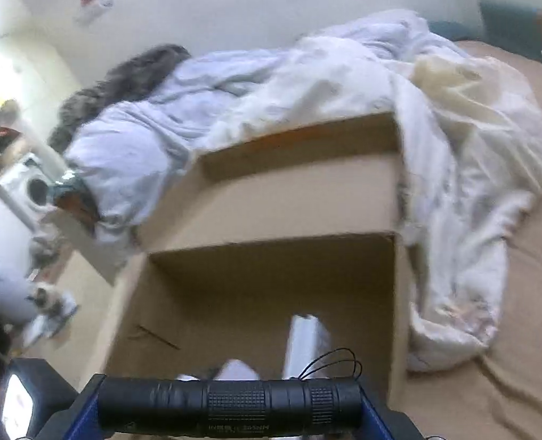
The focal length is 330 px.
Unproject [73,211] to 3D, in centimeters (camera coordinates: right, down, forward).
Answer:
(-41.2, -3.7, 60.9)

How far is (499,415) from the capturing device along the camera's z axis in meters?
0.200

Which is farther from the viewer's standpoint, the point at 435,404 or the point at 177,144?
the point at 177,144

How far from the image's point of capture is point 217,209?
0.396 m

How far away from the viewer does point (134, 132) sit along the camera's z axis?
2.148ft

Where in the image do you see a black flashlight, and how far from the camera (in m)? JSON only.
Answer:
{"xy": [229, 407], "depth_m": 0.090}

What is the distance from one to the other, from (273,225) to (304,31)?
1515 millimetres

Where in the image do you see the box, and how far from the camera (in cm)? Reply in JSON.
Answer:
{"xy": [261, 221], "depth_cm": 32.6}

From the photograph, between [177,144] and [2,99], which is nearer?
[177,144]

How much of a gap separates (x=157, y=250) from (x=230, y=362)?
0.500ft

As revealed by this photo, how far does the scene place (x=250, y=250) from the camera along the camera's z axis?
0.309 meters

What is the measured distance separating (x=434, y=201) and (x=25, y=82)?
3744 mm

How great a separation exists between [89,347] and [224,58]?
1265 mm

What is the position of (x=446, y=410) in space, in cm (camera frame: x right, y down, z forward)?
(16.5, 15.8, 22.8)

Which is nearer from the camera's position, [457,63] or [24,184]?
[457,63]

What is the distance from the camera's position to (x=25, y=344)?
1427 mm

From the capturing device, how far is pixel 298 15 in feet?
4.623

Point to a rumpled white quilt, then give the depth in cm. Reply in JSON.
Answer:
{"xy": [447, 136], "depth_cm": 40.9}

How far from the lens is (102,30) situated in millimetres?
1409

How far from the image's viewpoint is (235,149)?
459 mm
